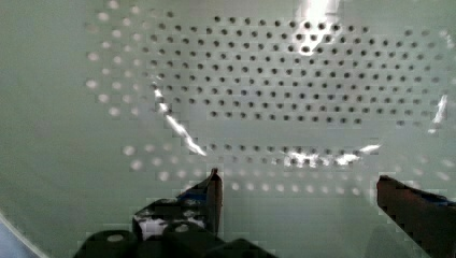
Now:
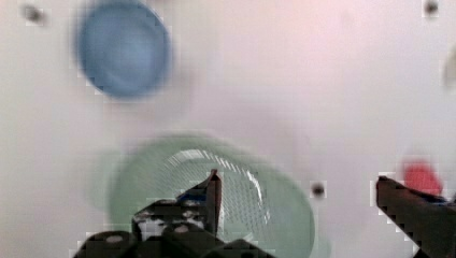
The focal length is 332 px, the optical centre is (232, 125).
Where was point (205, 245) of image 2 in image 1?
on the gripper
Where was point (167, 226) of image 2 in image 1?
on the gripper
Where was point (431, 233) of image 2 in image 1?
on the gripper
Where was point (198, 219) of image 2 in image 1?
on the gripper
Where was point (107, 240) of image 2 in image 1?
on the gripper
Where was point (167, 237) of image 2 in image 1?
on the gripper
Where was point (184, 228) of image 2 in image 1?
on the gripper
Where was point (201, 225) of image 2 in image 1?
on the gripper
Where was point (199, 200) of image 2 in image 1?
on the gripper
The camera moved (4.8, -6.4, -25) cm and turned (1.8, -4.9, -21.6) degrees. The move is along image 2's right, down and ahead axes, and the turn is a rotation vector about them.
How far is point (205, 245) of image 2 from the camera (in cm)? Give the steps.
Match in image 1: it moves with the camera, so can't triangulate
Depth: about 9.4 cm
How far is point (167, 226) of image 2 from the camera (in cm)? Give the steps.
Match in image 1: it moves with the camera, so can't triangulate
Depth: about 10.6 cm
